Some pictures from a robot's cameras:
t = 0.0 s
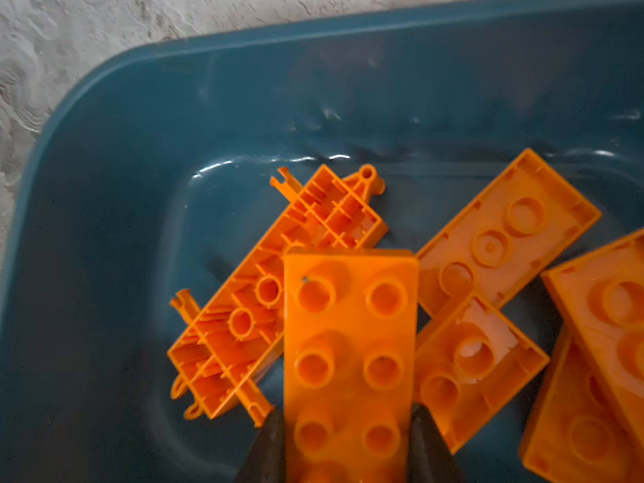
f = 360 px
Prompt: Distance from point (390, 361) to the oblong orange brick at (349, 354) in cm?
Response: Around 1.0 cm

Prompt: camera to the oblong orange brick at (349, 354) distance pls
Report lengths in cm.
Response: Around 8.4 cm

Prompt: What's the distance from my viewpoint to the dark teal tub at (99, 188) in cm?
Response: Around 14.8 cm

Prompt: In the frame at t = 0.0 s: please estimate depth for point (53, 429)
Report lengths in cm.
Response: Around 13.7 cm

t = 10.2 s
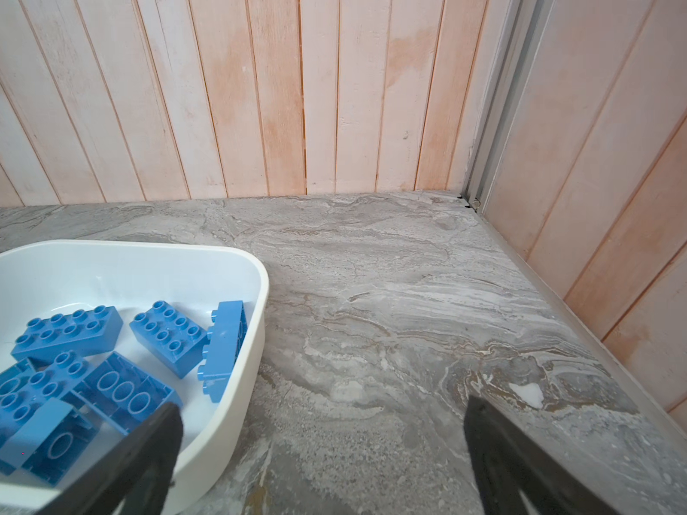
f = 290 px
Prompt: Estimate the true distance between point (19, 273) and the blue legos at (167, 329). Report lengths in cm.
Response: Around 14.3 cm

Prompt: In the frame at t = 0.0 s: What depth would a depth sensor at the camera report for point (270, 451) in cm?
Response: Around 7.8 cm

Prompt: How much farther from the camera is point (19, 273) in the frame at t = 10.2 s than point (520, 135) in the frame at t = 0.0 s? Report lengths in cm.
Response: 9.4 cm

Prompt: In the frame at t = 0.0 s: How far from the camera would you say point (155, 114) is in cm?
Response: Around 14.3 cm

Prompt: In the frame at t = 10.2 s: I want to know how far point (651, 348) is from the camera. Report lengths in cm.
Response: Around 27.7 cm

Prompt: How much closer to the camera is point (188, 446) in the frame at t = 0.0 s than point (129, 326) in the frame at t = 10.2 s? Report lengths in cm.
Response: 5.6 cm

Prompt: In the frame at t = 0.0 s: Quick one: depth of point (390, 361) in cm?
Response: Around 8.4 cm

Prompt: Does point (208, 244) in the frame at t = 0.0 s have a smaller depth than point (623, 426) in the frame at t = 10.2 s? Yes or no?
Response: Yes

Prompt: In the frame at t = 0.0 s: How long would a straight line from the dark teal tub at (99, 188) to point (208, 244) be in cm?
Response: Around 5.0 cm

